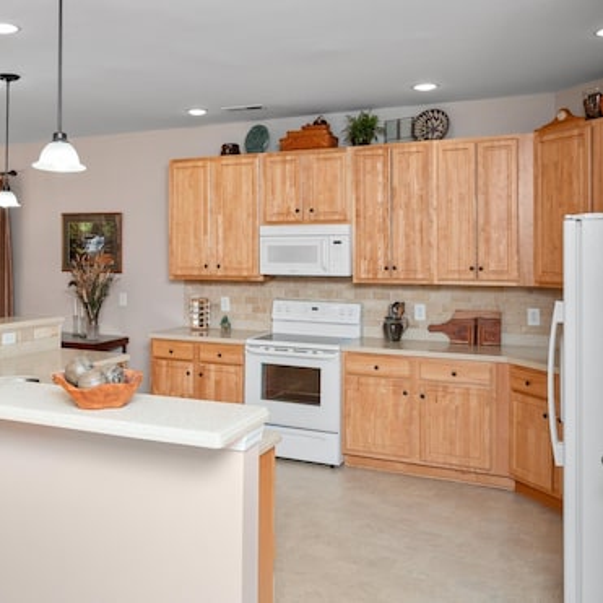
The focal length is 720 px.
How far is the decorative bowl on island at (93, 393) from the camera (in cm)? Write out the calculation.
Endpoints: (53, 382), (142, 378)
Real size ≈ 25.9 cm
Apparent size = sqrt((142 - 53)^2 + (382 - 378)^2) = 89 px
Distance from the camera = focal length * real size / apparent size = 720 * 25.9 / 89 = 209.5 cm
